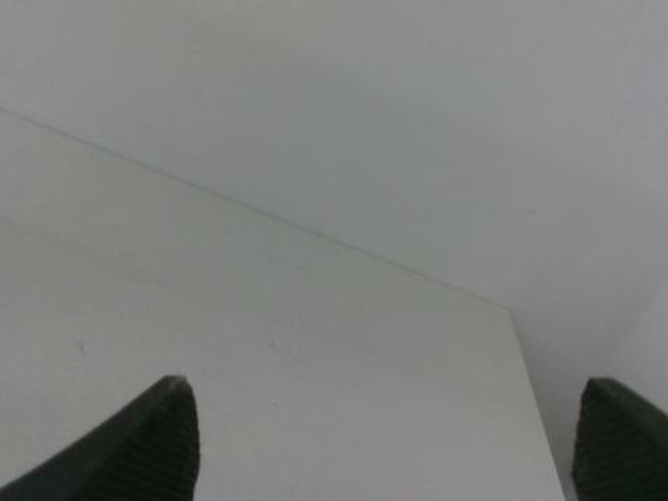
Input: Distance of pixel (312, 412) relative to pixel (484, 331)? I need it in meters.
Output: approximately 0.274 meters
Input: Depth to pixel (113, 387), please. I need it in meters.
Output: approximately 0.378 meters
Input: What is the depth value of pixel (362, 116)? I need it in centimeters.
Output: approximately 61.9 centimeters
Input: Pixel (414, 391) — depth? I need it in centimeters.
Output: approximately 49.5 centimeters
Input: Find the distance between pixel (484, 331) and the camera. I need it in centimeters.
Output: approximately 64.0 centimeters
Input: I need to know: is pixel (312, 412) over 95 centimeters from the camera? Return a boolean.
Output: false
